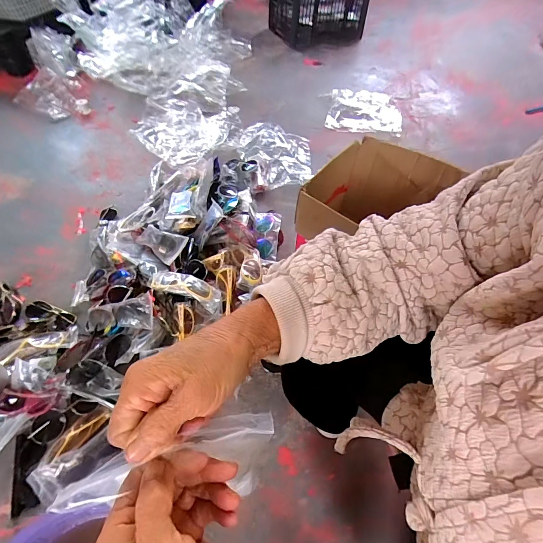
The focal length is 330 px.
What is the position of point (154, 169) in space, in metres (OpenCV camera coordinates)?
(-0.381, -0.332, 1.073)

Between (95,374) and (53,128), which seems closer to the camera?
(95,374)

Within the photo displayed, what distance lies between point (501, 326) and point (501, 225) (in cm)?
6.8

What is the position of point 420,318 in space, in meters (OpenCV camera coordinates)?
(0.135, 0.043, 0.300)

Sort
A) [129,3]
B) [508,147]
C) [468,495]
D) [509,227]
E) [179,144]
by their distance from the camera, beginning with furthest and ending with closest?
[508,147]
[129,3]
[179,144]
[509,227]
[468,495]

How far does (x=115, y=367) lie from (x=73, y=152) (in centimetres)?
90.3

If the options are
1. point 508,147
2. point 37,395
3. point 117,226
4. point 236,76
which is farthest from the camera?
point 236,76

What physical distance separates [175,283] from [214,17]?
122.2 centimetres

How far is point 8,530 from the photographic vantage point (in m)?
0.576

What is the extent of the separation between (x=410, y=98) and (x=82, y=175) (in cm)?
151.7

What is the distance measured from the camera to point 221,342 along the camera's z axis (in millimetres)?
230

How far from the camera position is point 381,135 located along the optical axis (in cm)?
133.9

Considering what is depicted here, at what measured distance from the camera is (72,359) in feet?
2.446

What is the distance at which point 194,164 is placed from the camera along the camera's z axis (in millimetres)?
1045

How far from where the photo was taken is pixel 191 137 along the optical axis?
1.164 meters

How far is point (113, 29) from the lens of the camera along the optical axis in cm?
140.1

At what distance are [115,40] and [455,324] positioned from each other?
178.9cm

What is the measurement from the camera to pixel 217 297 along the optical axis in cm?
79.4

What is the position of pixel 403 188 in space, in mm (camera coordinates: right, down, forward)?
(364, -229, 916)

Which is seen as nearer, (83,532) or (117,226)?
(83,532)

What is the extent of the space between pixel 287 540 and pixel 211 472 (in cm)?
49.7

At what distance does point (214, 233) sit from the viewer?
3.007 feet

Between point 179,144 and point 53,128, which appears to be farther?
point 53,128
